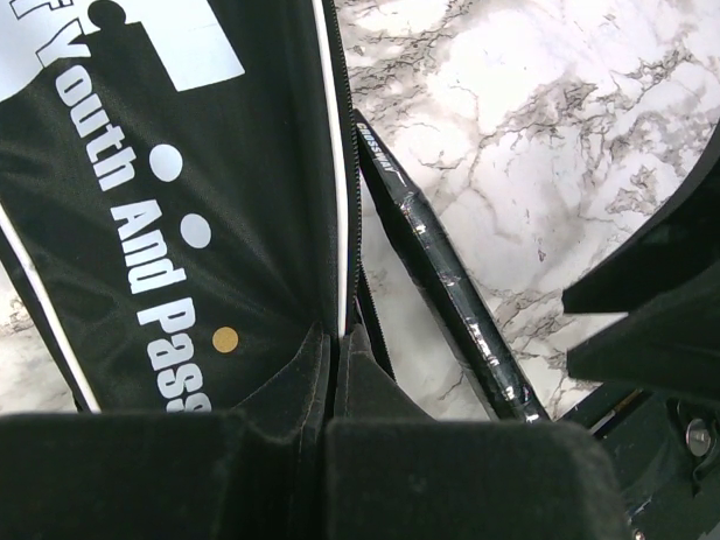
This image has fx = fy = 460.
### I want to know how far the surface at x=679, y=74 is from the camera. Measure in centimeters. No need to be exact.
41 centimeters

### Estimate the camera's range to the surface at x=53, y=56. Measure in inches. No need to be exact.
7 inches

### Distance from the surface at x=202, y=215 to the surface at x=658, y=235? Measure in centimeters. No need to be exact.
20 centimeters

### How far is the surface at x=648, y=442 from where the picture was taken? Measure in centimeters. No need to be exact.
35 centimeters

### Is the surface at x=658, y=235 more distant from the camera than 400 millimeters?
No

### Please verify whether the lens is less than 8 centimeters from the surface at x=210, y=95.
No

